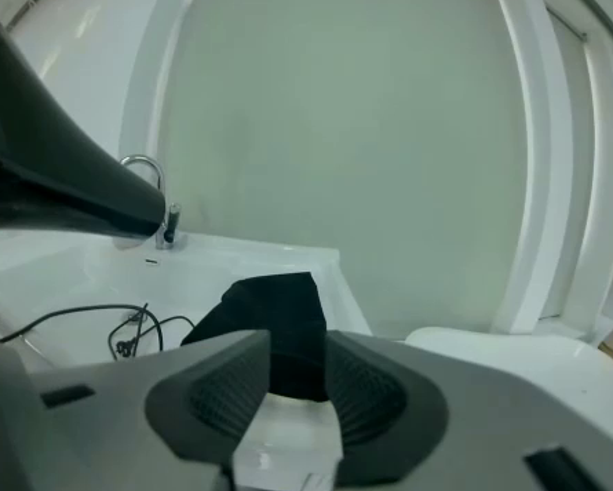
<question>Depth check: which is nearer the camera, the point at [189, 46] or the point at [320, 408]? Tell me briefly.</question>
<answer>The point at [320, 408], it seems.</answer>
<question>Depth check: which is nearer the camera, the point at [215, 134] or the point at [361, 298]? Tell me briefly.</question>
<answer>The point at [215, 134], it seems.</answer>
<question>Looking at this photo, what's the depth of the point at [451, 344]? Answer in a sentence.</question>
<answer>The camera is 57.5 cm from the point at [451, 344].</answer>
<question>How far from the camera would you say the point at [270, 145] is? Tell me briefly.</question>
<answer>About 63.3 cm from the camera.</answer>
